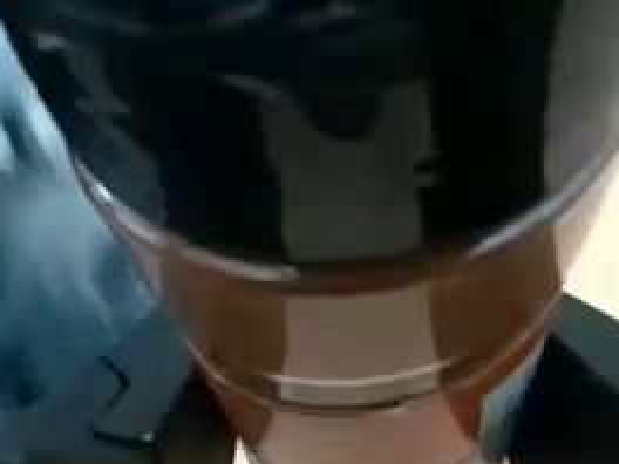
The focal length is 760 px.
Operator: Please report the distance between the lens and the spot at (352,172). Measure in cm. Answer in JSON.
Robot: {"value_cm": 5.4}
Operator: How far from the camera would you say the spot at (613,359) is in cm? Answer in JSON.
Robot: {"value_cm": 7.6}
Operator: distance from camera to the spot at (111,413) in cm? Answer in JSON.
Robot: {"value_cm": 6.5}
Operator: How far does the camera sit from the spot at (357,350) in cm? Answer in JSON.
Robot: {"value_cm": 6.9}
